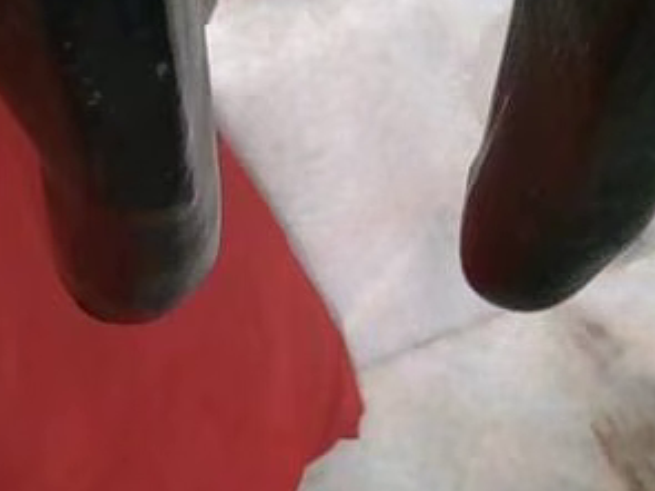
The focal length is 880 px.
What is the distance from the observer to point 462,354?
2.070ft

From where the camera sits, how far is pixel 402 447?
653 millimetres

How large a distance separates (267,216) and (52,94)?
517 millimetres

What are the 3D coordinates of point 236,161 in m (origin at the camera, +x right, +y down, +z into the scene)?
(-0.060, -0.054, 0.572)

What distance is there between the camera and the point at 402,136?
1.907ft

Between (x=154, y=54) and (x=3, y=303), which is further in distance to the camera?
(x=3, y=303)

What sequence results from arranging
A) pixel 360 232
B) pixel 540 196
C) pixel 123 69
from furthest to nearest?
1. pixel 360 232
2. pixel 540 196
3. pixel 123 69

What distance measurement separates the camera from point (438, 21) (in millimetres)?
560

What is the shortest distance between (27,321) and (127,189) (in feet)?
0.964

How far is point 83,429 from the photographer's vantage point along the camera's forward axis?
0.362 m

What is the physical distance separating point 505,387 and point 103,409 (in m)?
0.348

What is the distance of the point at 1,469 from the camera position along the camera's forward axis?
1.033 ft

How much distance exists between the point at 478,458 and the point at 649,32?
62.8cm

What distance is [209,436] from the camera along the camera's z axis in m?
0.450

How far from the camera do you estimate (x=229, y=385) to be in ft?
1.566

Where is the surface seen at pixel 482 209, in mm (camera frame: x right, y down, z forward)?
(16, -4, 94)

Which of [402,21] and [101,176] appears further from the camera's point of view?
[402,21]

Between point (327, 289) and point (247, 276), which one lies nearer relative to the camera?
point (247, 276)

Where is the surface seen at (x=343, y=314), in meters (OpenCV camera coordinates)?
(0.010, 0.049, 0.619)

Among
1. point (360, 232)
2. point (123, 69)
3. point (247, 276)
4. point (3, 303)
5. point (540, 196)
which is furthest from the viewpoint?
point (360, 232)

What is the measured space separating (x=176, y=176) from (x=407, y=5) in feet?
1.663

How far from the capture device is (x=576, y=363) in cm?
63.5

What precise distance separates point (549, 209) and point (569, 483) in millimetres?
631
